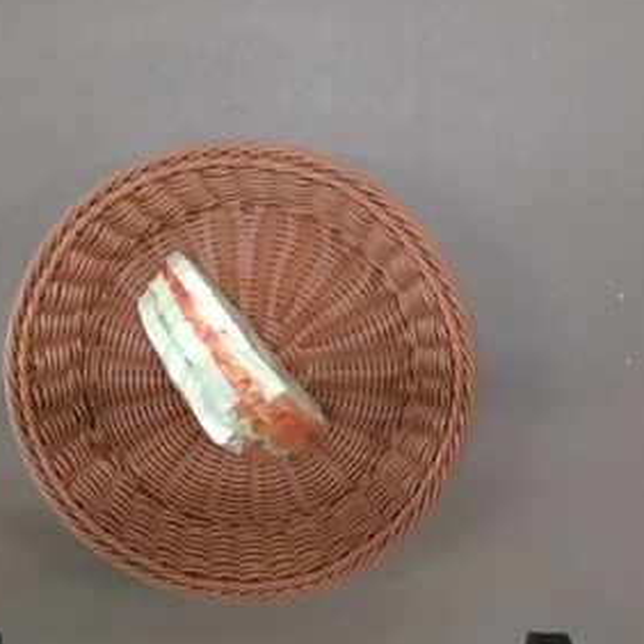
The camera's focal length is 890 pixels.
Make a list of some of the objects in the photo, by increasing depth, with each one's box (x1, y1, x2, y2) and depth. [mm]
- plastic-wrapped bread: [139, 253, 329, 459]; 485 mm
- brown wicker basket: [7, 142, 475, 601]; 588 mm

